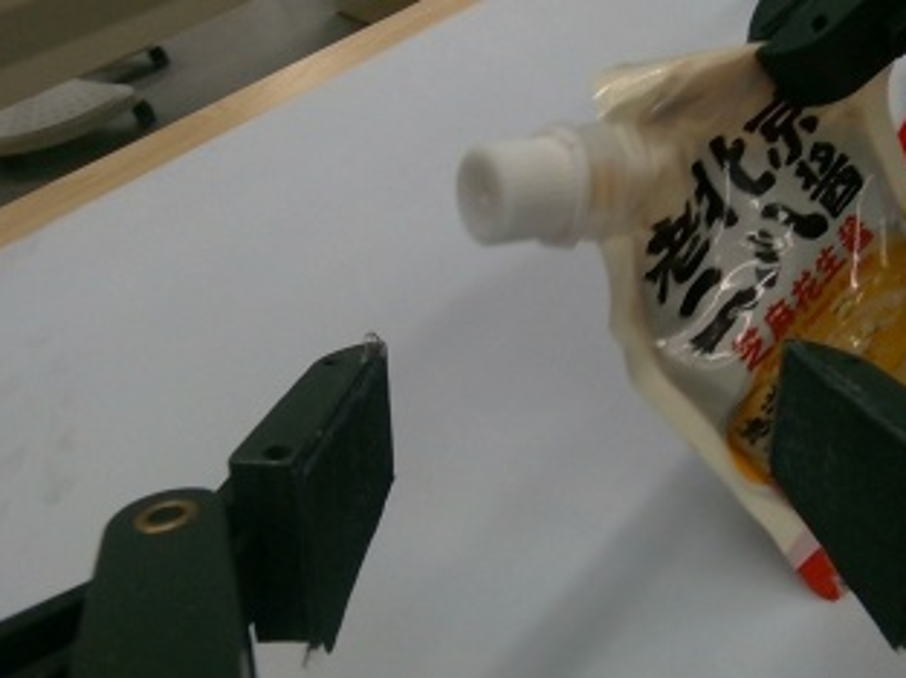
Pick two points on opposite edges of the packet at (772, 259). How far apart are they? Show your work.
Actual size ≈ 8.3 cm
Edges: (640, 387), (895, 142)
Size in the image = sqrt((895 - 640)^2 + (387 - 142)^2) = 354 px
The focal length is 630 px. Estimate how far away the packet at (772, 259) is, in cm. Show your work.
Distance from the camera = focal length * actual size / size in the image = 630 * 8.3 / 354 = 14.8 cm
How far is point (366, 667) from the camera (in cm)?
18.3
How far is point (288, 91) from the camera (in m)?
0.453
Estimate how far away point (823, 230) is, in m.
0.145
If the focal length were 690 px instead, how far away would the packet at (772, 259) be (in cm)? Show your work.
Distance from the camera = focal length * actual size / size in the image = 690 * 8.3 / 354 = 16.2 cm
